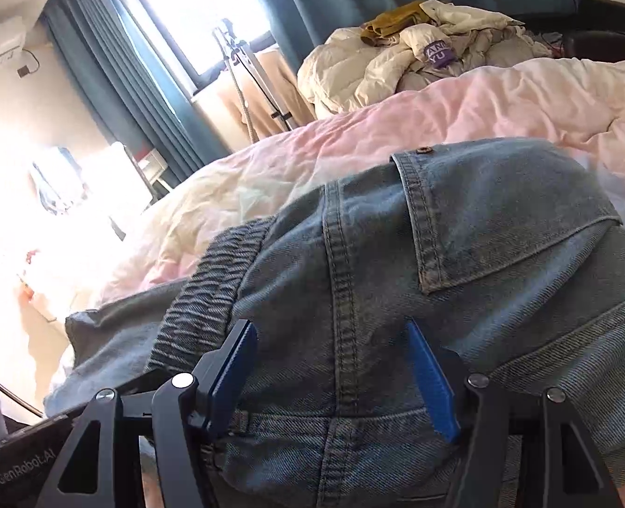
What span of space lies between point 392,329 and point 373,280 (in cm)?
2.4

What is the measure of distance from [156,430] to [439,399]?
7.8 centimetres

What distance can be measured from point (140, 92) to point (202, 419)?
6.115 ft

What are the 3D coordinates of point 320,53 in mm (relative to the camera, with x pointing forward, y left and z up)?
(893, -19, 758)

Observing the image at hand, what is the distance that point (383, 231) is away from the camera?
5.26 inches

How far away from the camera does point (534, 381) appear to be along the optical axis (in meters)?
0.08

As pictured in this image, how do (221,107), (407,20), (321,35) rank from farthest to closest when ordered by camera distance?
(221,107)
(321,35)
(407,20)

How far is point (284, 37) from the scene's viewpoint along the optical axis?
3.487ft

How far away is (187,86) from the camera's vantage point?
1.40 meters

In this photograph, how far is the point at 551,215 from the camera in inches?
3.89

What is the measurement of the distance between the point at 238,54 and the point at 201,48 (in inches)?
21.39

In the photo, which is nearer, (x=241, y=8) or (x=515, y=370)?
(x=515, y=370)

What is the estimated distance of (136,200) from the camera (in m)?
1.16

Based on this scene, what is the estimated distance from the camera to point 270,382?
122mm

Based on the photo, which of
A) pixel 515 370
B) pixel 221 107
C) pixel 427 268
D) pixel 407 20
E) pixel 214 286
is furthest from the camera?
pixel 221 107

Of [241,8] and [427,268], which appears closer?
[427,268]

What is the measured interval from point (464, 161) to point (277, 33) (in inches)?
53.69

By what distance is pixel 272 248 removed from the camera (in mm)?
152

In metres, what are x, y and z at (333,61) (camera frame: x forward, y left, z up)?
(0.865, -0.068, 0.692)

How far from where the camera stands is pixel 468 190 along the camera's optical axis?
124 millimetres

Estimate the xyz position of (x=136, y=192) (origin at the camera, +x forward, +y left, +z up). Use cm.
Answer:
(116.4, 84.5, 29.0)

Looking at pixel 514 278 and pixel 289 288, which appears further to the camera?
pixel 289 288

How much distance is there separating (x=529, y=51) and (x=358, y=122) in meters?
0.82
